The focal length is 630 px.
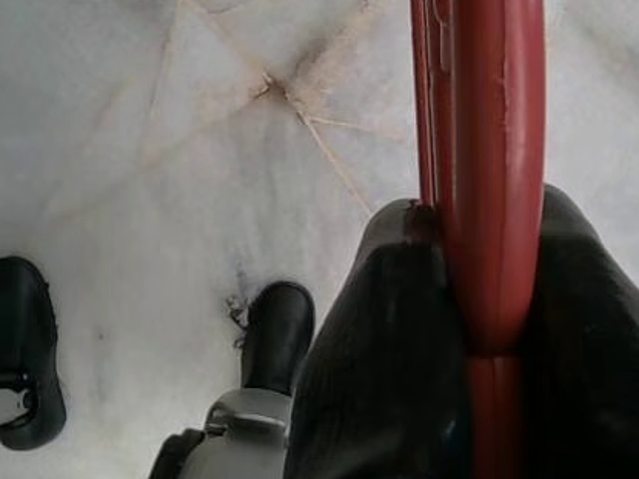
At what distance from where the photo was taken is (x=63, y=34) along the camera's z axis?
63.8cm

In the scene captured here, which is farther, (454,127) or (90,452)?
(90,452)

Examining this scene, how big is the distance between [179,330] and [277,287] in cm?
11.4

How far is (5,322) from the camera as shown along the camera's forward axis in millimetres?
630

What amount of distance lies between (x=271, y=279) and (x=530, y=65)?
62.6cm

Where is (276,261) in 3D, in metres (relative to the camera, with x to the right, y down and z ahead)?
(-0.046, 0.022, 0.677)

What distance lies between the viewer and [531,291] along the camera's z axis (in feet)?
0.211

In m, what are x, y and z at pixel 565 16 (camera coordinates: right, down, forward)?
(0.280, -0.254, 0.678)

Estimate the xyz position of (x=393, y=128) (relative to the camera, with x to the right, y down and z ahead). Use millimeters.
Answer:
(80, -121, 671)

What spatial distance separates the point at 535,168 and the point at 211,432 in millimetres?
398

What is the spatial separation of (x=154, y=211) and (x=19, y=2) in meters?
0.251

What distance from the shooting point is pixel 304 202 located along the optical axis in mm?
672

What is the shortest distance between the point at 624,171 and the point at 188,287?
512mm

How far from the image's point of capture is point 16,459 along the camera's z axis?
686 millimetres

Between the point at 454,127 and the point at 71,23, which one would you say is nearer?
the point at 454,127

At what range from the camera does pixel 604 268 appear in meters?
0.064

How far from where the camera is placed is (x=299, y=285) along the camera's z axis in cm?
67.9

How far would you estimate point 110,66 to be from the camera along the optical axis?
64.4 cm

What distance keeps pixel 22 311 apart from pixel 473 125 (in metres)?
0.653

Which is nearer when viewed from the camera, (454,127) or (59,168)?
(454,127)

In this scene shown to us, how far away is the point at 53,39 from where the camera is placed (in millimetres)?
638
